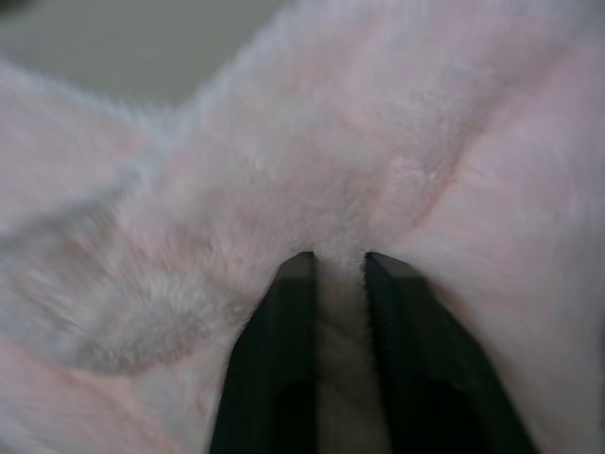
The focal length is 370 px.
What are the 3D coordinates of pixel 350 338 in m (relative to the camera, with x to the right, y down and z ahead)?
(0.012, 0.026, 0.088)

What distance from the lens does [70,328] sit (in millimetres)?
88

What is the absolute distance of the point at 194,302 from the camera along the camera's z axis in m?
0.090

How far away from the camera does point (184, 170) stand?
0.335ft

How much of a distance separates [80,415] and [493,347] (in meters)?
0.096

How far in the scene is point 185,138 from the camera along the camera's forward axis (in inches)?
4.18

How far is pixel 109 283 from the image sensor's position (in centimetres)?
9.1

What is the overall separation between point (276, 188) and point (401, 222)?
1.33 inches

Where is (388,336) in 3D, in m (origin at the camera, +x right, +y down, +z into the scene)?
(0.018, 0.022, 0.077)

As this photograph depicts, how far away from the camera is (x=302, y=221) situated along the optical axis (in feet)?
0.323

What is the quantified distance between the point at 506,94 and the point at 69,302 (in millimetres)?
122

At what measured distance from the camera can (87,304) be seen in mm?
89

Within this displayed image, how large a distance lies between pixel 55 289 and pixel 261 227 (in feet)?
0.170

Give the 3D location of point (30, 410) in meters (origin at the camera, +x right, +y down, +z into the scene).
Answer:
(-0.064, 0.044, 0.089)

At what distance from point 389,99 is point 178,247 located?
0.226 feet

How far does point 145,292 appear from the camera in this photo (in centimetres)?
9.0

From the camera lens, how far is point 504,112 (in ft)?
0.316

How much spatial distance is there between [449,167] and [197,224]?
6.7 cm
